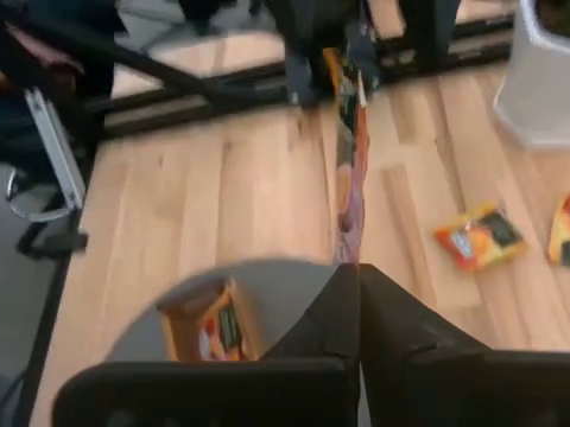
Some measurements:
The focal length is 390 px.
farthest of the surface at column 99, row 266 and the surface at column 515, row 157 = The surface at column 99, row 266
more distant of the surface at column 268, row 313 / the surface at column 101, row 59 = The surface at column 101, row 59
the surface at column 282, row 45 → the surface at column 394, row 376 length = 61 cm
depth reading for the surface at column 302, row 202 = 46 cm
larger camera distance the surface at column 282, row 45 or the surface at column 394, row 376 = The surface at column 282, row 45
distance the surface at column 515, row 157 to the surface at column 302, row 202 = 25 cm
